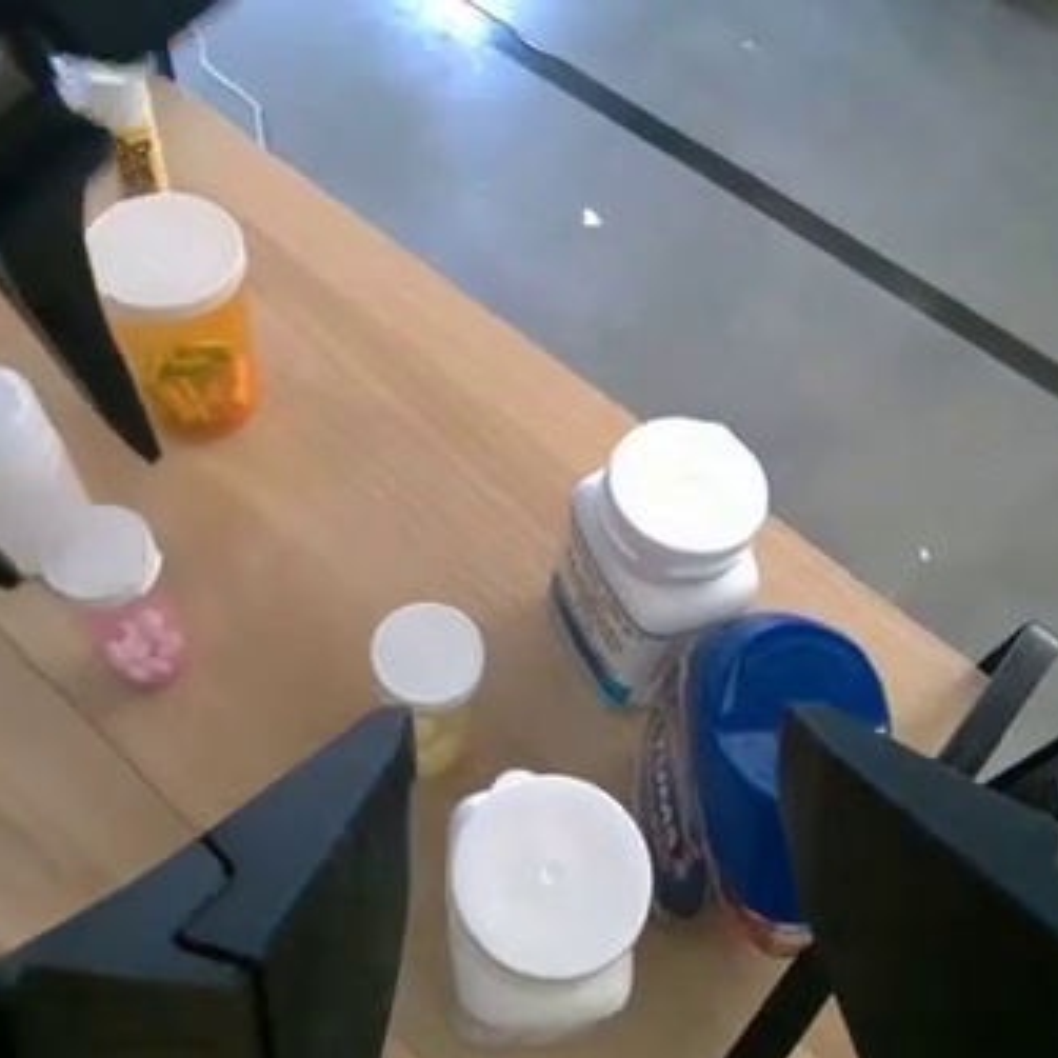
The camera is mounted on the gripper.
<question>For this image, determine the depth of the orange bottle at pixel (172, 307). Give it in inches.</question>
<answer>around 11.1 in</answer>
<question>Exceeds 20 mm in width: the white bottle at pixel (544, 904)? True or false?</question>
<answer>true</answer>
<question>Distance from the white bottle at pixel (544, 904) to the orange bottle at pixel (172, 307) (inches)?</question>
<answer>around 7.5 in</answer>
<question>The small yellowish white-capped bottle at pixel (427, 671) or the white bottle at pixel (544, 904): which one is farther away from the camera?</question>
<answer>the small yellowish white-capped bottle</answer>
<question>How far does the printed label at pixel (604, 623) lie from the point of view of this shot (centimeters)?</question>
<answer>around 26.9 cm</answer>
